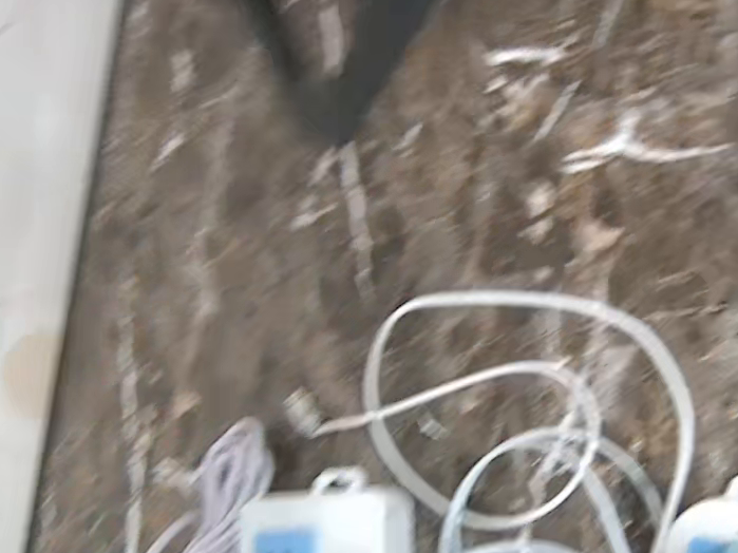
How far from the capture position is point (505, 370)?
310 mm

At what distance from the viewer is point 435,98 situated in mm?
383

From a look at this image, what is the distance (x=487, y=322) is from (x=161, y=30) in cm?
32.9

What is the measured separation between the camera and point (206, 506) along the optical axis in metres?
0.37

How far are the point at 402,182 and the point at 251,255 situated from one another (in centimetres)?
10.1

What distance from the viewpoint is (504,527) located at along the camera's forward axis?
29.0 cm

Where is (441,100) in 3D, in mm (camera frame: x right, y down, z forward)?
(41, -83, 379)

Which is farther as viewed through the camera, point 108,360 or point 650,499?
point 108,360

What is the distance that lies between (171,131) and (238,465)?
22.8 centimetres

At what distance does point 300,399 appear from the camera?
1.224ft

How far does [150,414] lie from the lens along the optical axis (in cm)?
43.3

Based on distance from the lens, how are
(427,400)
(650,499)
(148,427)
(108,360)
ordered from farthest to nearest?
(108,360), (148,427), (427,400), (650,499)

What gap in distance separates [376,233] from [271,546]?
0.504 feet

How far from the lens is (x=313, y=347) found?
38.0cm

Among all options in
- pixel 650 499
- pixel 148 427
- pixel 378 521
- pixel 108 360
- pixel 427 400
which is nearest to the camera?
pixel 650 499

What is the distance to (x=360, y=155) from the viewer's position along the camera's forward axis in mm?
400

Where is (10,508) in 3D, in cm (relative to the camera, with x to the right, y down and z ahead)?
(-22.4, 14.3, 49.0)

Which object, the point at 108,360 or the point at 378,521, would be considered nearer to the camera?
the point at 378,521

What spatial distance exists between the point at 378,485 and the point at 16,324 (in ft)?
0.97

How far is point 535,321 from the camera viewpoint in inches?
12.24

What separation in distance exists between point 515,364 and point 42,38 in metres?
0.41

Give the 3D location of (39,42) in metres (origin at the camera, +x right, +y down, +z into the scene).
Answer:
(-0.212, -0.141, 0.548)

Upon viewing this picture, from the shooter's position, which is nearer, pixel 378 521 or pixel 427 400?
pixel 378 521
